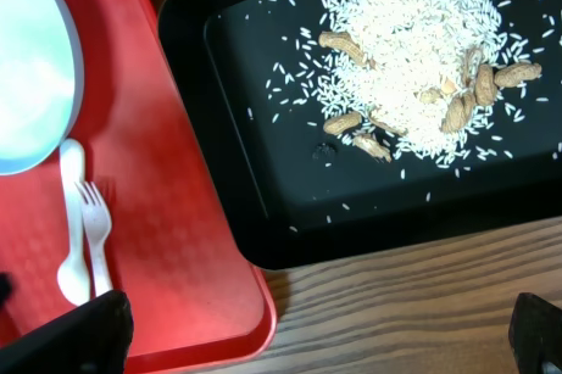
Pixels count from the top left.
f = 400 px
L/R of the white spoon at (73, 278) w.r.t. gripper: left
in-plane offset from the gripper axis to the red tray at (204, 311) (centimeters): 10 to the left / 18 down
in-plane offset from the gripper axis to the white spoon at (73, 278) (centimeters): 22 to the left / 16 down
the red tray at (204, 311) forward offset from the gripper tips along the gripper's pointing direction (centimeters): 18
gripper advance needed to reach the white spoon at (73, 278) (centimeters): 20
